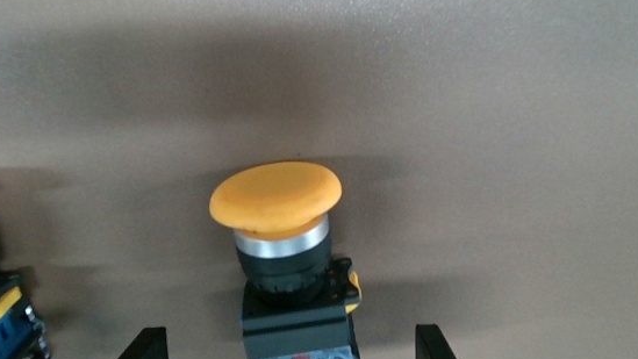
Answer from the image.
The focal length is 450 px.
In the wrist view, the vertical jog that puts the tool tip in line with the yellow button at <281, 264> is 3.5 cm up.
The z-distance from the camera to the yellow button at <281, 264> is 13.6 cm.
